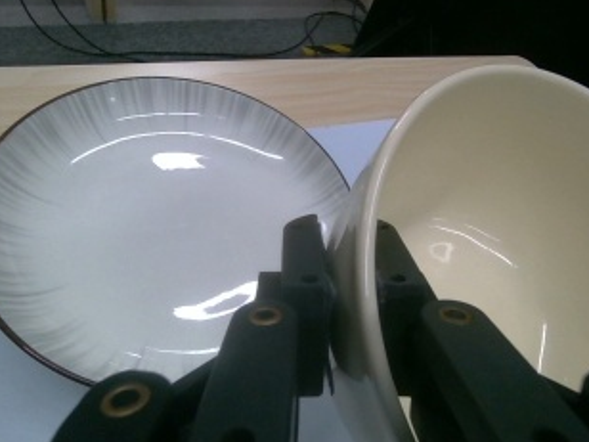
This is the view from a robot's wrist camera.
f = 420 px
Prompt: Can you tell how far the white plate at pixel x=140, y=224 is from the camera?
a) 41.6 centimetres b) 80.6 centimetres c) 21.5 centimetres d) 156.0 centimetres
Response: c

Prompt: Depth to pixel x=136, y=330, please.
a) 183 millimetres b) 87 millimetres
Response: a

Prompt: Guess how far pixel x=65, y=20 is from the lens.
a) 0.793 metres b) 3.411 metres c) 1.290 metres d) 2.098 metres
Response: c

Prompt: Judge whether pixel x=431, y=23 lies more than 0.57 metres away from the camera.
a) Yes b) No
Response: a

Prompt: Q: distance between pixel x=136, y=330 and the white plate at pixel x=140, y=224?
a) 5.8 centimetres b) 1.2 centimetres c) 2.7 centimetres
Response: a

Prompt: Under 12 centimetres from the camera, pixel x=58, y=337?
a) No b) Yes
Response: a

